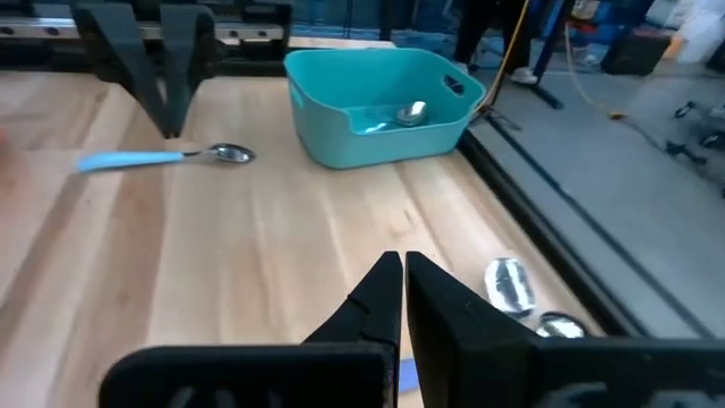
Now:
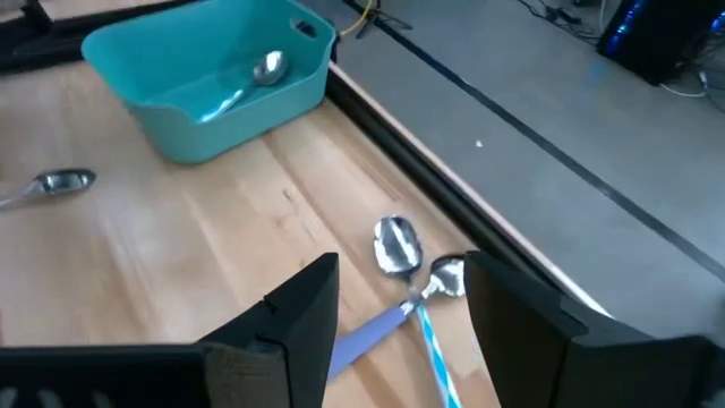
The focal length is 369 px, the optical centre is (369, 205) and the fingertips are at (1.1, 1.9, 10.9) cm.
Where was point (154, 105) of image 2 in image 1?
[330, 107]
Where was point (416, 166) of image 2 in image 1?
[533, 221]
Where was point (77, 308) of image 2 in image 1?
[218, 252]
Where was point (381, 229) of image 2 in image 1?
[495, 266]
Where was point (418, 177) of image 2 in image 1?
[536, 233]
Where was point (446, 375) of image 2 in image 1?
out of view
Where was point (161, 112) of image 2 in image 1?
[333, 113]
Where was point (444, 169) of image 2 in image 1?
[560, 228]
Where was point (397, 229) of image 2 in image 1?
[512, 270]
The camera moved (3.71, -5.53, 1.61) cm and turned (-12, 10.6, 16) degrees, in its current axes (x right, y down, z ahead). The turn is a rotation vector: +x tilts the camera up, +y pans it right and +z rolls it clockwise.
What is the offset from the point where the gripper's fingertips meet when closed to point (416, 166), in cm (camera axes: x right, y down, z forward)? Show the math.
Same point in image 1: (533, 221)
Lens distortion: small
Corrected for the turn = (533, 221) rotated by (12, -10.6, -16) degrees = (448, 110)
Parallax in y = 110 − 166 = -56 px
Pixels from centre = 110 − 205 = -95 px
Depth = (focal length × move down − pixels from centre × move ahead) / parallax = (369 × (-5.53) − (-95) × 1.61) / (-56) = (-2040.57 − (-152.95)) / (-56) = -1887.62 / (-56) = 33.7 cm
Right of the camera = (x − centre x) × depth / focal length = (416 − 369) × 33.7 / 369 = 4.3 cm
Down from the camera = (y − centre y) × depth / focal length = (166 − 205) × 33.7 / 369 = -3.6 cm
Offset = (right, down, depth) − fingertips = (4.3, -3.6, 33.7) − (1.1, 1.9, 10.9) = (3.2, -5.5, 22.8) cm
Would the fingertips close on that exact spot? no
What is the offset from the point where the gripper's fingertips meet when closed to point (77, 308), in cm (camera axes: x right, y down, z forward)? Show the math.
Same point in image 1: (218, 252)
Lens distortion: small
Corrected for the turn = (218, 252) rotated by (12, -10.6, -16) degrees = (145, 229)
Parallax in y = 229 − 308 = -79 px
Pixels from centre = 229 − 205 = 24 px
Depth = (focal length × move down − pixels from centre × move ahead) / parallax = (369 × (-5.53) − 24 × 1.61) / (-79) = (-2040.57 − 38.64) / (-79) = -2079.21 / (-79) = 26.3 cm
Right of the camera ≈ -21.1 cm
Down from the camera ≈ 7.5 cm
Offset = (right, down, depth) − fingertips = (-21.1, 7.5, 26.3) − (1.1, 1.9, 10.9) = (-22.2, 5.6, 15.4) cm
Would the fingertips close on that exact spot? no
